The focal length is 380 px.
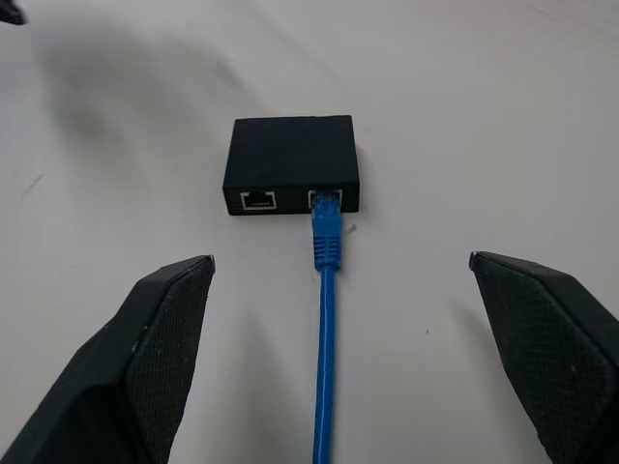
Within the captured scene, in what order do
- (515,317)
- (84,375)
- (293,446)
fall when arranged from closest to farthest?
1. (84,375)
2. (515,317)
3. (293,446)

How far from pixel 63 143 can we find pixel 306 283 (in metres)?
0.159

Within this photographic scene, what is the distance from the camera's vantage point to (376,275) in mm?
149

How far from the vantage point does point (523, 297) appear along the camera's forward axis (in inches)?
3.05

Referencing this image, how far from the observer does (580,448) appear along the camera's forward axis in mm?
62

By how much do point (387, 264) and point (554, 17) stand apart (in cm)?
27.0

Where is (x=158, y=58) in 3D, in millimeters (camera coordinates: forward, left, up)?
(258, 100, 118)

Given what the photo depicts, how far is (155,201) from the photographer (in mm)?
177

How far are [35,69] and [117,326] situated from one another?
270mm

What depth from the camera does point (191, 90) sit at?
234mm

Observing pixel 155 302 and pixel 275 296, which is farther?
pixel 275 296

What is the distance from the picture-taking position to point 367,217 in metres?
0.168

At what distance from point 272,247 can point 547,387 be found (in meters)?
0.109

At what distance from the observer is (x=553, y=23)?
0.280 metres

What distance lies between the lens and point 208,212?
0.566 feet

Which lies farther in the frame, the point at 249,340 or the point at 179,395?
the point at 249,340

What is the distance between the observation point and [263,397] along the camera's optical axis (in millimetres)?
121

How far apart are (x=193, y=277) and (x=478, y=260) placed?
2.83 inches

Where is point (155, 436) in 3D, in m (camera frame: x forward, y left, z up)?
(0.065, 0.026, -0.035)

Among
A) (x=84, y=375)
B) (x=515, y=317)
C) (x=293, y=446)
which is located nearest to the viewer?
(x=84, y=375)

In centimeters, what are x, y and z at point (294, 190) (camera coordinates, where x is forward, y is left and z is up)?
(16.1, 0.4, 1.7)

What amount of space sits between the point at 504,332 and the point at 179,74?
237 millimetres
